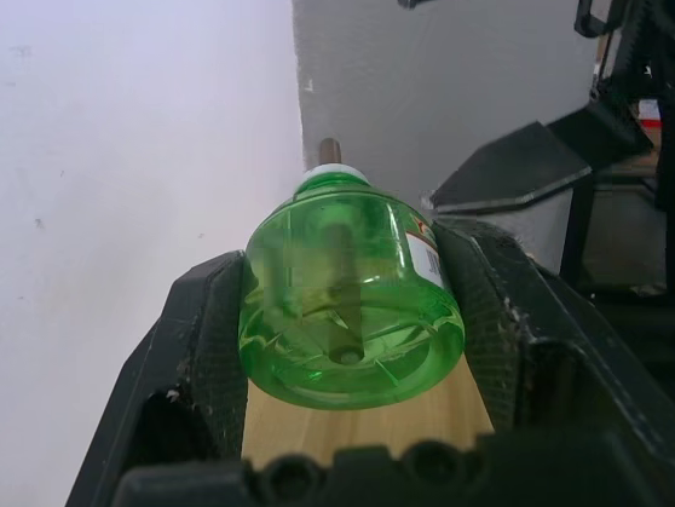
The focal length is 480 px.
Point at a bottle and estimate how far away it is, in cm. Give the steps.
Position in the image: (352, 324)
Edge pixels: (239, 322), (438, 257)
Size in the image = √((438 - 239)² + (322 - 257)²) = 209 px
Actual size ≈ 4.0 cm
Depth = focal length × actual size / size in the image = 480 × 4.0 / 209 = 9.2 cm
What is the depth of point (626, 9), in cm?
13.2
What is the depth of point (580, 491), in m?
0.050
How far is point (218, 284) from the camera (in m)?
0.087
